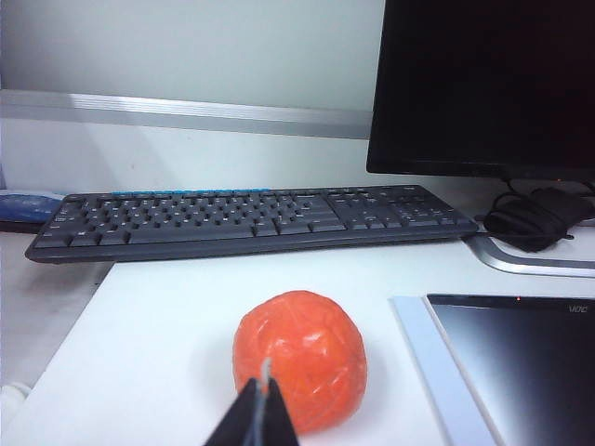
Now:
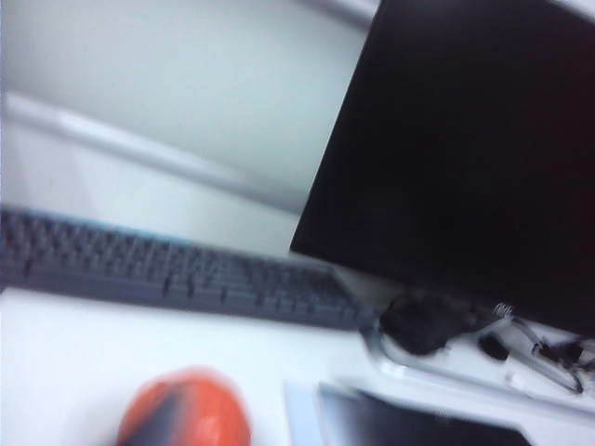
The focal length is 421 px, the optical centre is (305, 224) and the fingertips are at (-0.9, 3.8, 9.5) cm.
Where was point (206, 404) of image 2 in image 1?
[307, 320]
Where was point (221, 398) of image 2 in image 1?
[322, 313]
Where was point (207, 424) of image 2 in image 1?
[313, 338]
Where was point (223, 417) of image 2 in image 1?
[328, 330]
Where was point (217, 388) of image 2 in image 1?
[315, 306]
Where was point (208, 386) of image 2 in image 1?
[306, 305]
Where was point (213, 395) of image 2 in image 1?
[312, 311]
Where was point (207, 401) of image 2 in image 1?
[308, 318]
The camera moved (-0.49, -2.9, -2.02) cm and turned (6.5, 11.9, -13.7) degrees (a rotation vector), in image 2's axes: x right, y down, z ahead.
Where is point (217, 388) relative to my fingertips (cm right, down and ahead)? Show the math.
In image 1: (315, 306)
Lens distortion: small
Without the rotation = (315, 306) rotated by (-6.5, -11.9, 13.7) degrees = (200, 348)
Disparity in y = 348 - 388 = -40 px
Pixels from centre = 348 - 224 = 124 px
Depth = (focal length * move down - pixels from centre * move ahead) / disparity = (421 * (-2.9) - 124 * (-2.02)) / (-40) = (-1220.9 - (-250.48)) / (-40) = -970.42 / (-40) = 24.3 cm
Right of the camera = (x - centre x) * depth / focal length = (217 - 305) * 24.3 / 421 = -5.1 cm
Down from the camera = (y - centre y) * depth / focal length = (388 - 224) * 24.3 / 421 = 9.5 cm
From the fingertips = (right, down, depth) - fingertips = (-5.1, 9.5, 24.3) - (-0.9, 3.8, 9.5) = (-4.2, 5.7, 14.8) cm
Between the fingers? no
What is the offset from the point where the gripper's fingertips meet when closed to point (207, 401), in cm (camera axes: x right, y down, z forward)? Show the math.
In image 1: (308, 318)
Lens distortion: small
Without the rotation = (308, 318) rotated by (-6.5, -11.9, 13.7) degrees = (189, 360)
Disparity in y = 360 - 401 = -41 px
Pixels from centre = 360 - 224 = 136 px
Depth = (focal length * move down - pixels from centre * move ahead) / disparity = (421 * (-2.9) - 136 * (-2.02)) / (-41) = (-1220.9 - (-274.72)) / (-41) = -946.18 / (-41) = 23.1 cm
Right of the camera = (x - centre x) * depth / focal length = (207 - 305) * 23.1 / 421 = -5.4 cm
Down from the camera = (y - centre y) * depth / focal length = (401 - 224) * 23.1 / 421 = 9.7 cm
From the fingertips = (right, down, depth) - fingertips = (-5.4, 9.7, 23.1) - (-0.9, 3.8, 9.5) = (-4.5, 5.9, 13.6) cm
Between the fingers? no
